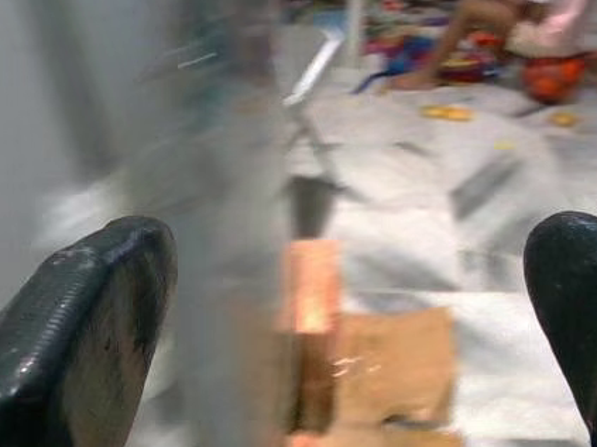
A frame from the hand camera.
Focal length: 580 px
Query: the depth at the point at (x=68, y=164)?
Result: 25.6 centimeters
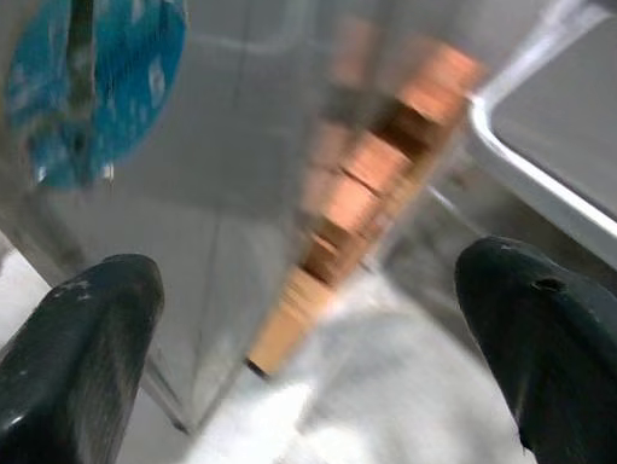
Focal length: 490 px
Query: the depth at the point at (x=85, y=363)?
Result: 6.1 centimeters
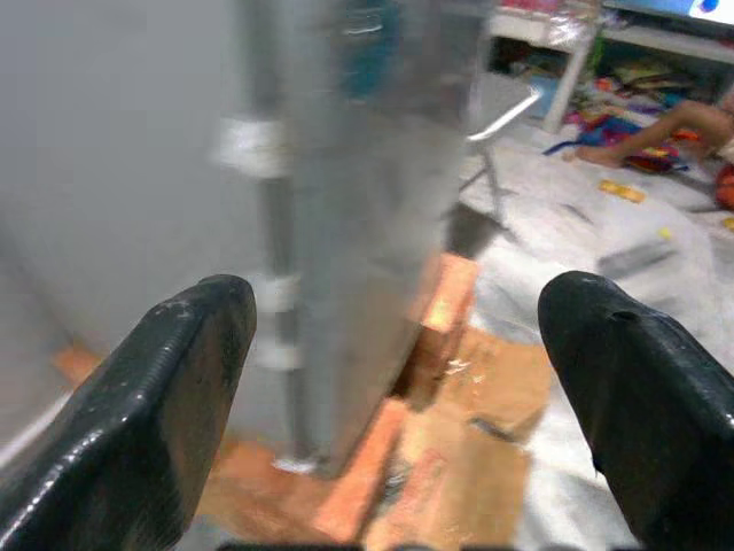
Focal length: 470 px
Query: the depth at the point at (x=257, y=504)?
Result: 60.0 centimeters
